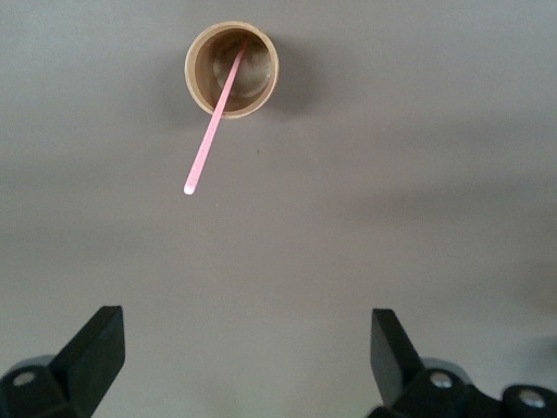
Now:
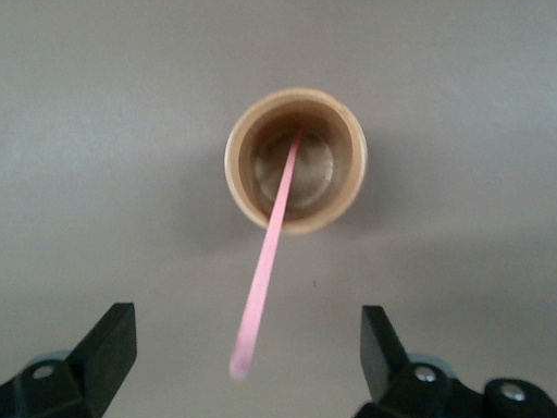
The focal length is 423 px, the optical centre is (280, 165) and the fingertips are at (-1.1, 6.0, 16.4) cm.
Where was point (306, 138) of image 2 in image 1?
[251, 46]
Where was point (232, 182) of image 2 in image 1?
[189, 83]
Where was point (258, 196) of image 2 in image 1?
[213, 90]
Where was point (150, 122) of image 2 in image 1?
[132, 28]
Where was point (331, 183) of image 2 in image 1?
[269, 80]
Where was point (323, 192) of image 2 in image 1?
[264, 86]
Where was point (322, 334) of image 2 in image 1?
[263, 187]
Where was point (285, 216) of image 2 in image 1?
[226, 107]
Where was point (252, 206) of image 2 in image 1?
[204, 100]
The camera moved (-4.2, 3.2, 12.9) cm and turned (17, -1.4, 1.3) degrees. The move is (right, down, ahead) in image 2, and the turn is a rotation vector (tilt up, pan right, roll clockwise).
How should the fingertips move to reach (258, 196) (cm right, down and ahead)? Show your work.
In image 1: (213, 90)
Lens distortion: small
With the camera's turn undone = (213, 90) rotated by (-17, 1.4, -1.3) degrees = (224, 218)
Shift in x = 224 − 258 = -34 px
Pixels from centre = 224 − 280 = -56 px
Depth = (focal length × move right − pixels from centre × move ahead) ÷ shift = (423 × (-4.2) − (-56) × 12.9) ÷ (-34) = (-1776.6 − (-722.4)) ÷ (-34) = -1054.2 ÷ (-34) = 31.0 cm
Right of the camera = (x − centre x) × depth ÷ focal length = (258 − 280) × 31.0 ÷ 423 = -1.6 cm
Down from the camera = (y − centre y) × depth ÷ focal length = (196 − 165) × 31.0 ÷ 423 = 2.3 cm
From the fingertips = (right, down, depth) − fingertips = (-1.6, 2.3, 31.0) − (-1.1, 6.0, 16.4) = (-0.5, -3.7, 14.6) cm
Between the fingers? no
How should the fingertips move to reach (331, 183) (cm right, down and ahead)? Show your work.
In image 1: (269, 80)
Lens distortion: small
With the camera's turn undone = (269, 80) rotated by (-17, 1.4, -1.3) degrees = (279, 207)
Shift in x = 279 − 331 = -52 px
Pixels from centre = 279 − 280 = -1 px
Depth = (focal length × move right − pixels from centre × move ahead) ÷ shift = (423 × (-4.2) − (-1) × 12.9) ÷ (-52) = (-1776.6 − (-12.9)) ÷ (-52) = -1763.7 ÷ (-52) = 33.9 cm
Right of the camera = (x − centre x) × depth ÷ focal length = (331 − 280) × 33.9 ÷ 423 = 4.1 cm
Down from the camera = (y − centre y) × depth ÷ focal length = (183 − 165) × 33.9 ÷ 423 = 1.4 cm
From the fingertips = (right, down, depth) − fingertips = (4.1, 1.4, 33.9) − (-1.1, 6.0, 16.4) = (5.2, -4.6, 17.5) cm
Between the fingers? no
